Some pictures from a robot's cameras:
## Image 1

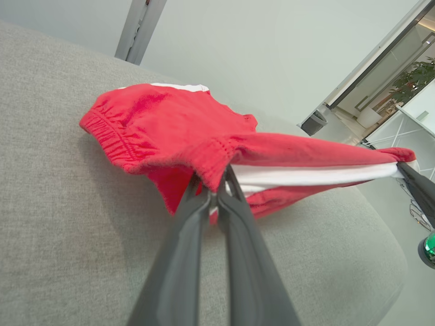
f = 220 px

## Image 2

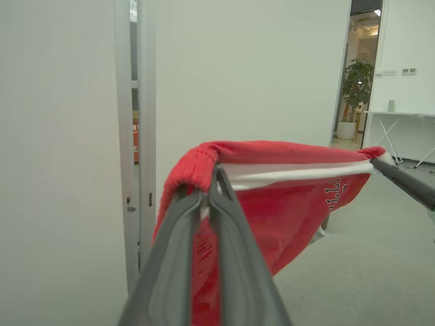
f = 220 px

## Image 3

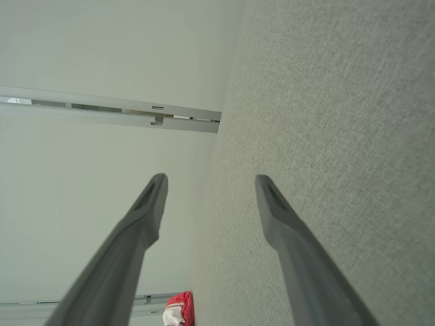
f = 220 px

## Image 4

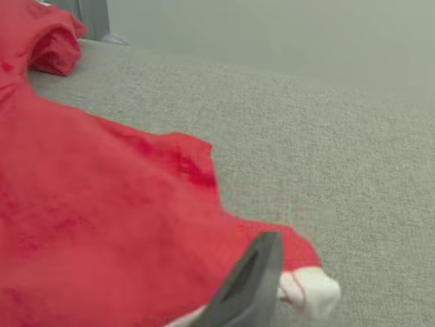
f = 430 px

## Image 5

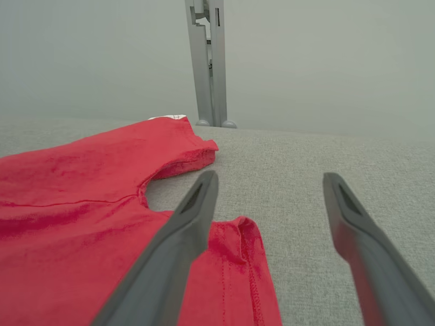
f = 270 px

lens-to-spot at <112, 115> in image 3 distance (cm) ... 67.1
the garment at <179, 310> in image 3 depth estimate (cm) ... 54.5
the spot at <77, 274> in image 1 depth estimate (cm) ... 13.7
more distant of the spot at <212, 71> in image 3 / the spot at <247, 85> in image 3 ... spot at <212, 71> in image 3
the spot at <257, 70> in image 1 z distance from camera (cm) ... 85.3
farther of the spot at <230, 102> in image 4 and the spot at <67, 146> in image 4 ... spot at <230, 102> in image 4
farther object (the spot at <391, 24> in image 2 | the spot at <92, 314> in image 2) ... spot at <391, 24> in image 2
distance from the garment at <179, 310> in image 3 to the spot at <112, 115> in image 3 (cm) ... 57.8
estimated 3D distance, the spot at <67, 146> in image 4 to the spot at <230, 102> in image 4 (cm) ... 12.1
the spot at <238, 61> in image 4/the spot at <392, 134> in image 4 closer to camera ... spot at <392, 134> in image 4
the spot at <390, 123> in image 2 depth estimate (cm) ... 322.0
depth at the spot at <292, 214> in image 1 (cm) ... 31.8
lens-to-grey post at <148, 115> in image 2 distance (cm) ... 46.9
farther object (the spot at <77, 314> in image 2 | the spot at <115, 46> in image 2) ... spot at <77, 314> in image 2
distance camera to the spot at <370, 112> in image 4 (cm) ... 32.2
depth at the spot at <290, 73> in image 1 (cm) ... 93.2
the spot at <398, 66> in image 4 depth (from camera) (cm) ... 62.6
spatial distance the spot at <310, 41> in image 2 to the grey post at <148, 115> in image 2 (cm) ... 68.4
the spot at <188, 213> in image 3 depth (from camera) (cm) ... 94.2
